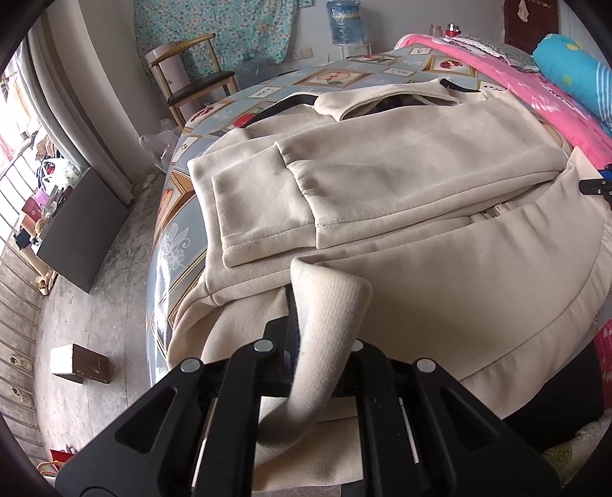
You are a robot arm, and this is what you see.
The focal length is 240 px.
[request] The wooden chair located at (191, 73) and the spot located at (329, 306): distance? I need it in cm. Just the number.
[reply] 200.9
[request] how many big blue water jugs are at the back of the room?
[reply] there is one blue water jug.
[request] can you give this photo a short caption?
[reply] gripper holding a beige garment on a patterned surface
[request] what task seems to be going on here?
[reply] folding or straightening a piece of clothing
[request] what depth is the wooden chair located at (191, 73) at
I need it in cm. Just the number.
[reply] 128.4
